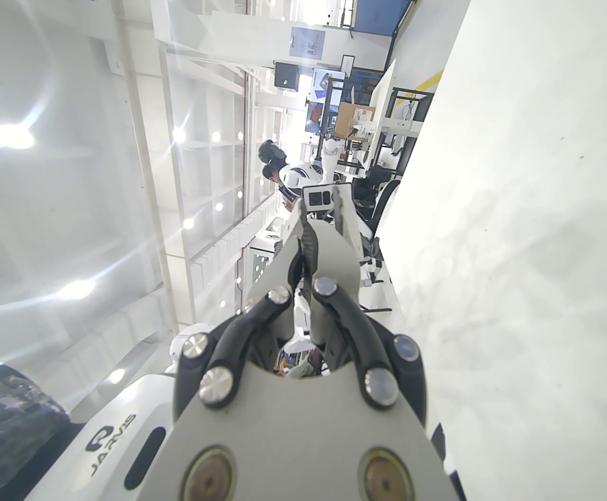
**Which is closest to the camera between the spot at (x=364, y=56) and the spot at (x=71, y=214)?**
That's the spot at (x=71, y=214).

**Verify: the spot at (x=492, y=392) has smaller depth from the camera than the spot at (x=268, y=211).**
Yep

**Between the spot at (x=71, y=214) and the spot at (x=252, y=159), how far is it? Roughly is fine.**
Around 10 ft.

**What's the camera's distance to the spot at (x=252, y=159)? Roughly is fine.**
Looks like 16 ft.

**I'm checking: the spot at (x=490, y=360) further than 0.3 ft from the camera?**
Yep

